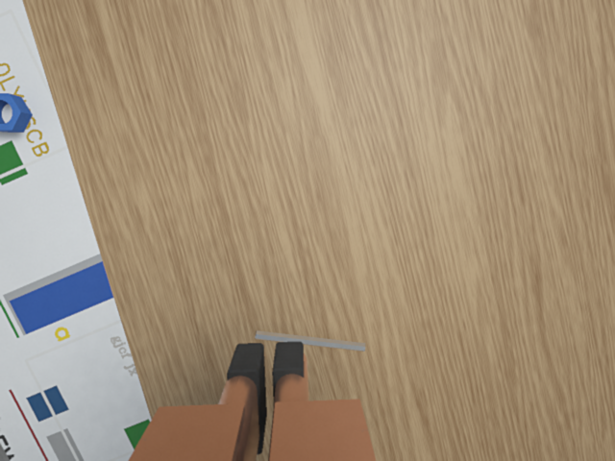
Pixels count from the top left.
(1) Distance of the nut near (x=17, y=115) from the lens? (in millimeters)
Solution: 229 mm or so.
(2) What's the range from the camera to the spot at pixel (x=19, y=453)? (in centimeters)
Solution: The camera is 26.2 cm from the spot at pixel (x=19, y=453).
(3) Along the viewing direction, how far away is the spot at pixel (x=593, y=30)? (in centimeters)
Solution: Roughly 23.2 cm.
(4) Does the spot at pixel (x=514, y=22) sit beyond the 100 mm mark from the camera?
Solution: Yep
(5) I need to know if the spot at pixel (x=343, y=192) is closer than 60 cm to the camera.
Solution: Yep
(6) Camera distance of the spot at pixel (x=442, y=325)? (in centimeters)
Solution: About 25.2 cm from the camera.
